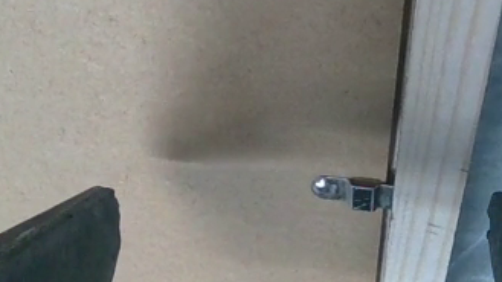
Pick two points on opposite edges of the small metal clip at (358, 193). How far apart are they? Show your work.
Real size ≈ 2.2 cm
Endpoints: (311, 188), (391, 198)
Size in the image = √((391 − 311)² + (198 − 188)²) = 81 px
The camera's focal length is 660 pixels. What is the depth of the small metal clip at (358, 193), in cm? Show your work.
Distance from the camera = focal length × real size ÷ size in the image = 660 × 2.2 ÷ 81 = 17.9 cm
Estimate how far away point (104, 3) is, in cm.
15.7
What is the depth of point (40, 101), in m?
0.178
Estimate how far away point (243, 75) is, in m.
0.162
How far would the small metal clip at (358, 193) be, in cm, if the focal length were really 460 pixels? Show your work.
Distance from the camera = focal length × real size ÷ size in the image = 460 × 2.2 ÷ 81 = 12.5 cm
